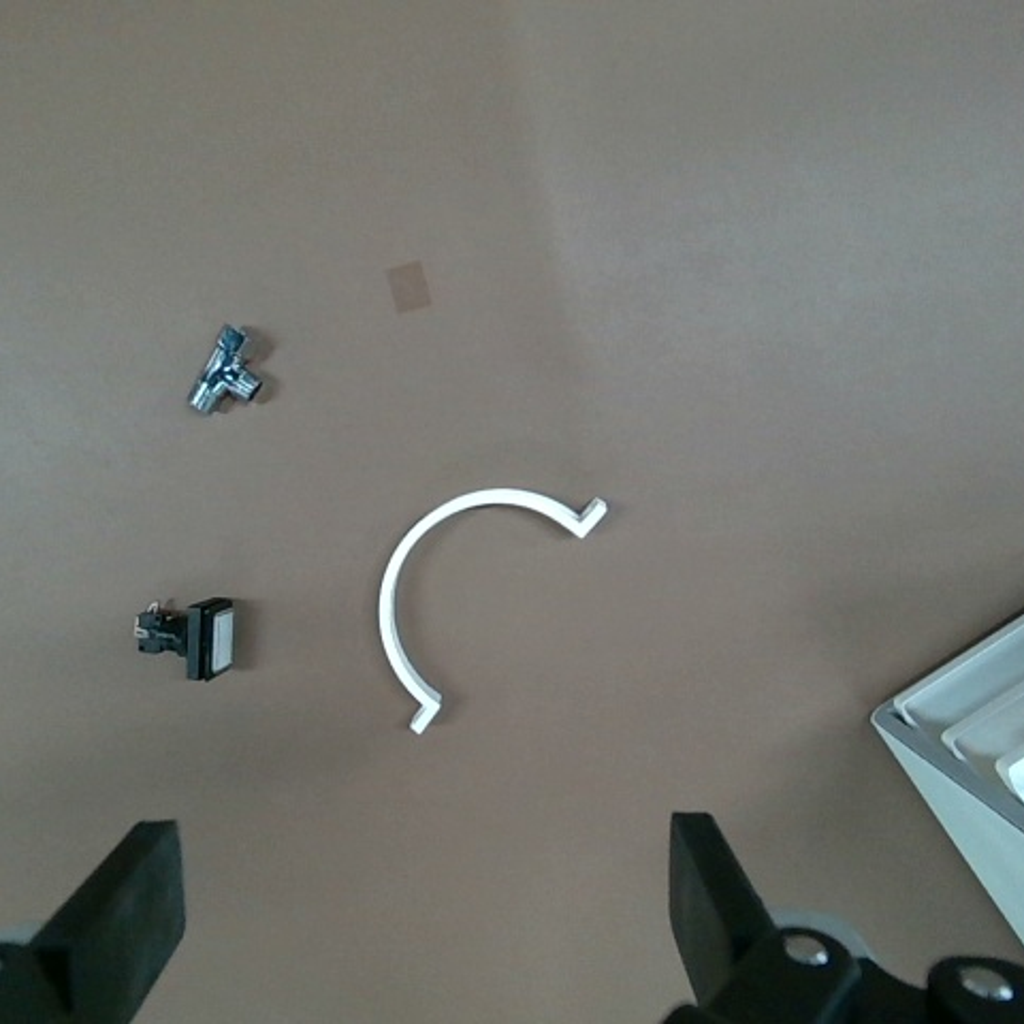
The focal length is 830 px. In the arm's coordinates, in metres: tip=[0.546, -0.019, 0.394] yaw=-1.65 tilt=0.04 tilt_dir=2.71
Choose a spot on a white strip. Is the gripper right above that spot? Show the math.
White strip: pixel (572, 521)
Spot straight below the gripper: (475, 540)
Offset right in the picture ≈ 0.064 m
Offset up in the picture ≈ 0.013 m
Picture right, in the arm's axes = (cos(yaw), sin(yaw)) = (cos(-1.65), sin(-1.65)) = (-0.079, -0.997)
Picture up, in the arm's axes = (-sin(yaw), cos(yaw)) = (0.997, -0.079)
Move = offset right × picture right + offset up × picture up = 0.064 × (-0.079, -0.997) + 0.013 × (0.997, -0.079) = (0.008, -0.065) m
Target = tip + move = (0.546, -0.019) + (0.008, -0.065) = (0.554, -0.084) m
Distance to move = √(0.008² + (-0.065)²) = 0.065 m
Lined up (within 0.02 m)? 0.065 ≥ 0.02, so no
